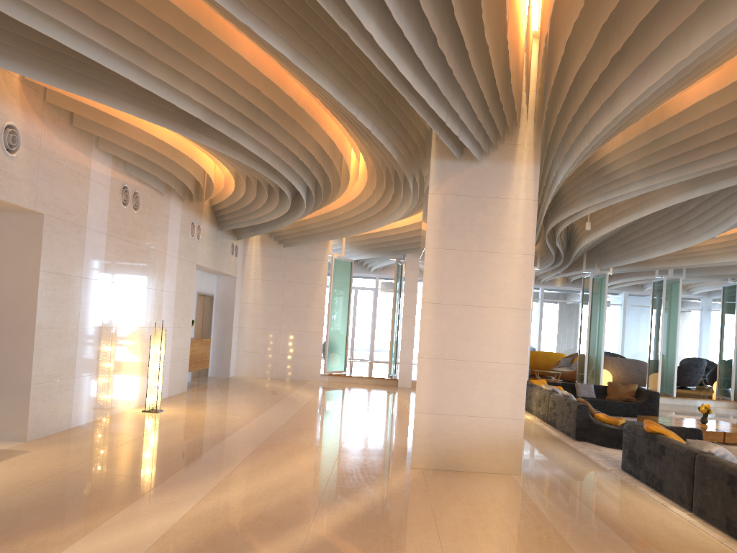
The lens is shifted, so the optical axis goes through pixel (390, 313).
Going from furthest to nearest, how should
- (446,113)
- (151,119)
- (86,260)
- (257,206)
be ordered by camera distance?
(257,206)
(86,260)
(151,119)
(446,113)

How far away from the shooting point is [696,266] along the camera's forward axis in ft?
50.7

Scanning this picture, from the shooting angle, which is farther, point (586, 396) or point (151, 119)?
point (586, 396)

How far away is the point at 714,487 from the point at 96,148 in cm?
817

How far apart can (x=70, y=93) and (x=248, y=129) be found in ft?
6.90

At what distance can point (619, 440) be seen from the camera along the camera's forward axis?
30.4 feet

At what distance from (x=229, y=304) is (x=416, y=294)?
16.0 ft

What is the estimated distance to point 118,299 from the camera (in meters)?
9.42

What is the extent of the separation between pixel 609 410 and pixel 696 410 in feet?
13.6

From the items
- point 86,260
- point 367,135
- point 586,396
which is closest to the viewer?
point 367,135

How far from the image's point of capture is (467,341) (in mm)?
7246

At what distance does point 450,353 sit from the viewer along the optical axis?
7.24 m

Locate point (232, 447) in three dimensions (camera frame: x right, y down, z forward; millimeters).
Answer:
(-1911, 1617, 7697)

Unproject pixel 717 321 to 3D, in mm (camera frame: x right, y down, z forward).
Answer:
(12178, 303, 23746)

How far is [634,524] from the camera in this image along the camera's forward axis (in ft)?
18.2

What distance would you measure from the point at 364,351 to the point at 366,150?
16597 mm

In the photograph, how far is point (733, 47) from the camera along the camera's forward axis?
191 inches

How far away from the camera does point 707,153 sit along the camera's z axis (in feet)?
22.0

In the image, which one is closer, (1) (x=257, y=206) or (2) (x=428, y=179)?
(2) (x=428, y=179)

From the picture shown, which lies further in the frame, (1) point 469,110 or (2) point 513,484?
(2) point 513,484

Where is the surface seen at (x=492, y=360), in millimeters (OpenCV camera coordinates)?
(1158, 533, 7244)

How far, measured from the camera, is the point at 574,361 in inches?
805

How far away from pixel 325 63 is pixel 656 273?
14485mm
